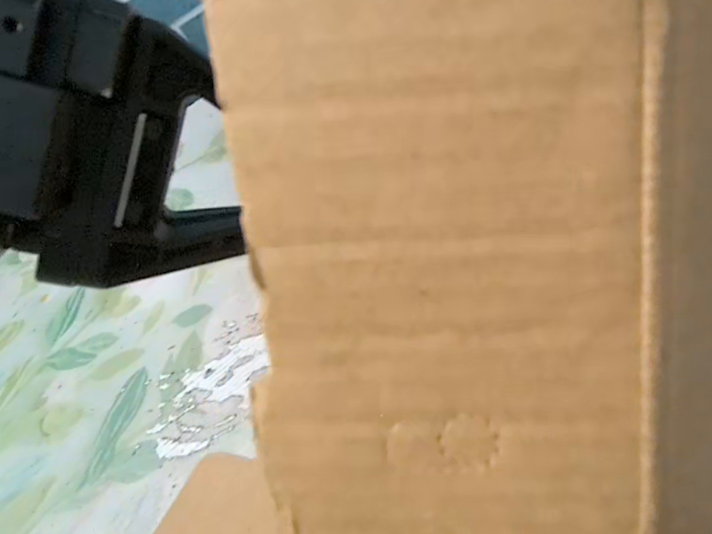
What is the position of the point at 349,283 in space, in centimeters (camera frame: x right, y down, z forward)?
(0.0, 0.2, 8.0)

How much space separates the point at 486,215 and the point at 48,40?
0.122m

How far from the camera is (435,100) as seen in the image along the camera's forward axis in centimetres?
7.1

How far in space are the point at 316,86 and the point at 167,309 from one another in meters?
0.403

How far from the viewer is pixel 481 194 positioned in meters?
0.073

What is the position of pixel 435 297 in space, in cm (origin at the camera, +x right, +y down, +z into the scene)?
(1.0, 0.3, 7.8)

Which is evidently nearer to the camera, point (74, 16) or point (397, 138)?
point (397, 138)

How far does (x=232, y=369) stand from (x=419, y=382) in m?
0.323

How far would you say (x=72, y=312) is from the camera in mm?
512

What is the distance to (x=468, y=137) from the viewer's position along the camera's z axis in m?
0.071

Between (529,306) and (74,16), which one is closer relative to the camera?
(529,306)

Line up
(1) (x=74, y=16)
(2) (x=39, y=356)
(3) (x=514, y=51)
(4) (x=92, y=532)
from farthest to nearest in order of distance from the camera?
(2) (x=39, y=356)
(4) (x=92, y=532)
(1) (x=74, y=16)
(3) (x=514, y=51)

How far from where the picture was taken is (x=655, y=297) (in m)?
0.072

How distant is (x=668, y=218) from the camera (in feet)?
0.228

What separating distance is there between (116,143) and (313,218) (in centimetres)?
11.7

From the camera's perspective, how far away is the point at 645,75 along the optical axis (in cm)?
6.5

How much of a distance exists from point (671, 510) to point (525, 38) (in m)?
0.057

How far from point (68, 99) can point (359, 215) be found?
0.108 m

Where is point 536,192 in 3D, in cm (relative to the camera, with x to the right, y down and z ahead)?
(2.0, -0.8, 7.1)

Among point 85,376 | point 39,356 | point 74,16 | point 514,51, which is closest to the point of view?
point 514,51

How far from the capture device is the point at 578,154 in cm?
6.9

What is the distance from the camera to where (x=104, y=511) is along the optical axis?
0.375 meters

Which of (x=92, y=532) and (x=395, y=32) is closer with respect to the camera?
(x=395, y=32)
